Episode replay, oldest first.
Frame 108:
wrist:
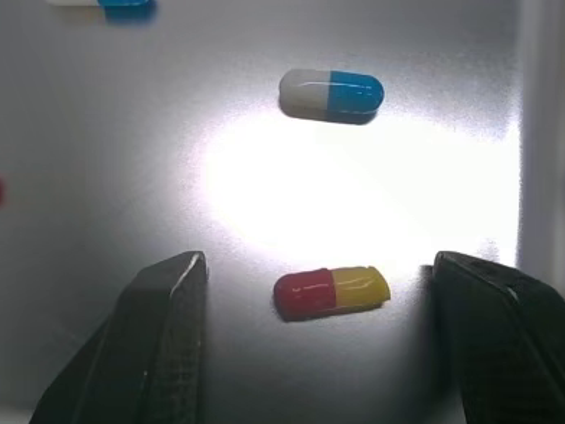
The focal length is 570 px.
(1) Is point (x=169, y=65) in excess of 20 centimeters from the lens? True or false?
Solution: False.
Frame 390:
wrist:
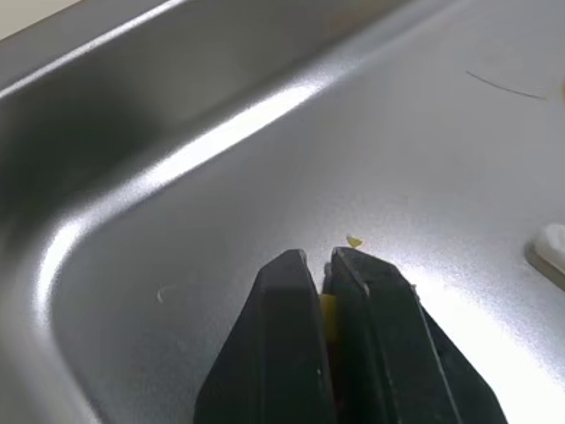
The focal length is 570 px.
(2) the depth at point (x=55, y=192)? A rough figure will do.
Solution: 10 centimeters.
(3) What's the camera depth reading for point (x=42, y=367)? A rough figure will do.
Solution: 9 centimeters.
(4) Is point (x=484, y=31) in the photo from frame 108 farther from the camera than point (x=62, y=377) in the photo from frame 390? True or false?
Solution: True.
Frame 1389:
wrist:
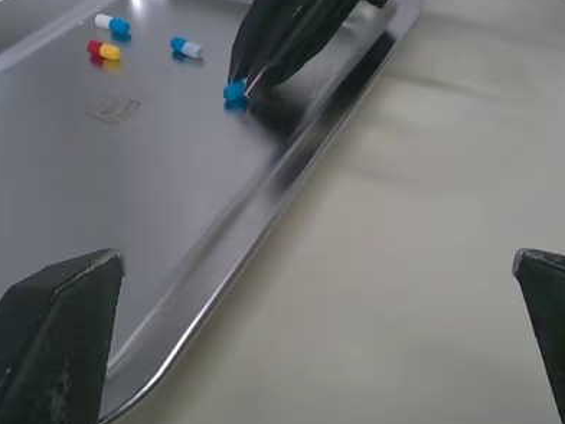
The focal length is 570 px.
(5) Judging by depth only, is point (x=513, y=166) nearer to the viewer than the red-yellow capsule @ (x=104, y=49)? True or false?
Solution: True.
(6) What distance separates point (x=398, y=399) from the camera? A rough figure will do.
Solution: 17 centimeters.
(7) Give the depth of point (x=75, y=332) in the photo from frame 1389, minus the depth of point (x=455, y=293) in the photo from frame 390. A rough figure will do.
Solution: -3 centimeters.
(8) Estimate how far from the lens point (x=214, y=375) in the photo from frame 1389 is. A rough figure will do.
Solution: 17 centimeters.
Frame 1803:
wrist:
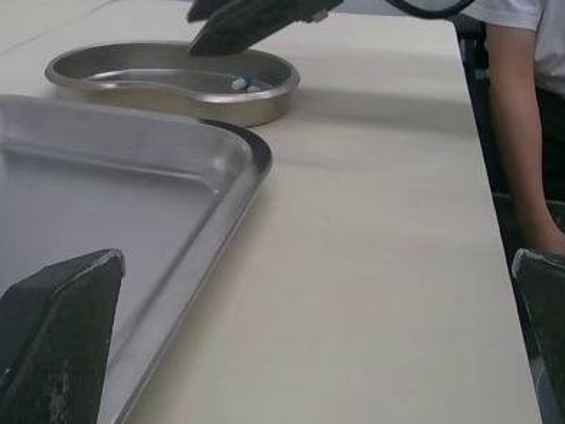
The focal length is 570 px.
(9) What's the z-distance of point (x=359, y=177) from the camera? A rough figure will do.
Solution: 32 centimeters.
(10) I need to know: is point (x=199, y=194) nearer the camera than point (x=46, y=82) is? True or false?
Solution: True.
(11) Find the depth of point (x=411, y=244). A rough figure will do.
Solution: 26 centimeters.
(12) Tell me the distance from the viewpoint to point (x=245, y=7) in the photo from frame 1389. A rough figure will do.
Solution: 34 centimeters.
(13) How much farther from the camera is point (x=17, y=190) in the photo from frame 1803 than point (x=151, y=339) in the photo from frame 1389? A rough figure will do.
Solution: 14 centimeters.
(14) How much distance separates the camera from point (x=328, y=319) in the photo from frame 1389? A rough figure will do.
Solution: 19 centimeters.
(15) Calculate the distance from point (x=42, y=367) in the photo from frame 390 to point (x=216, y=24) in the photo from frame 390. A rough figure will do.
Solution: 7 centimeters.
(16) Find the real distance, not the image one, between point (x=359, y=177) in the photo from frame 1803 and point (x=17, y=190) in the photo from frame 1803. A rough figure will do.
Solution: 18 centimeters.
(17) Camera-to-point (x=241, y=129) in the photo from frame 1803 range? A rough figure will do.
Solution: 30 centimeters.
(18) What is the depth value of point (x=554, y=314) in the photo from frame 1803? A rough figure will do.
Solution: 9 centimeters.
